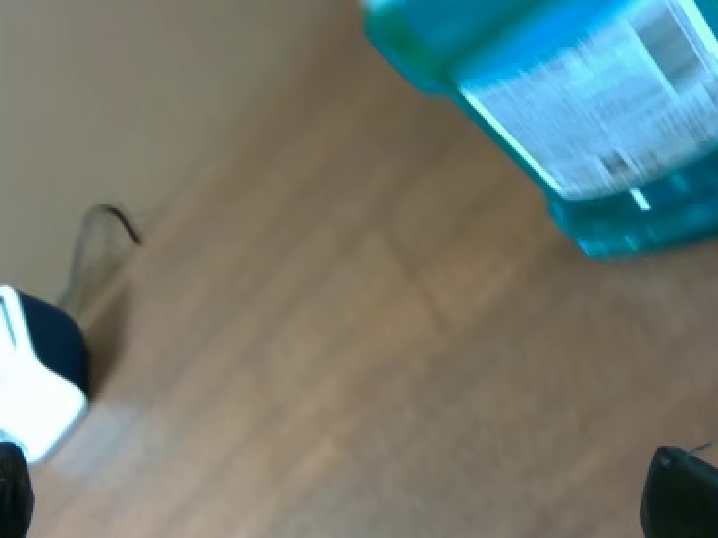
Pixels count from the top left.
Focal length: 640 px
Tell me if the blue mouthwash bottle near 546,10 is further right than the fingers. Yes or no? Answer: yes
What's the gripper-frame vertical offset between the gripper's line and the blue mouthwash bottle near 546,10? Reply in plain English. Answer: 5.9 cm up relative to the gripper axis.
